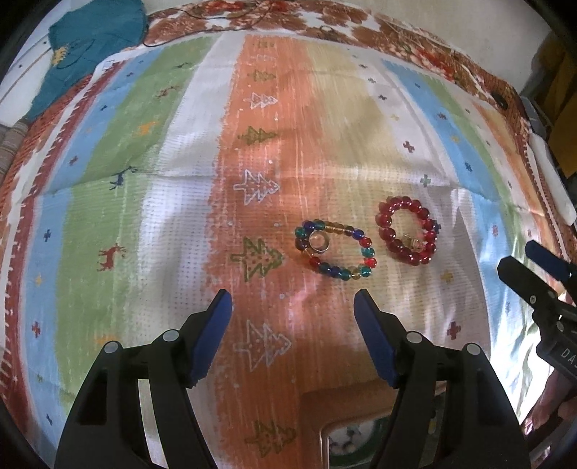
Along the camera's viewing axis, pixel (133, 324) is 13.5 cm out.
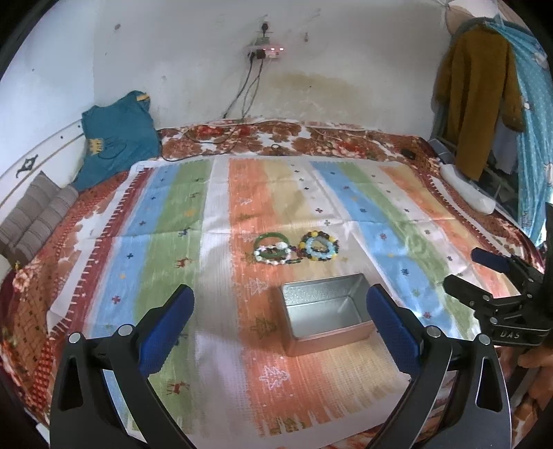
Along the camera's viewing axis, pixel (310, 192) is 62.6 cm out.
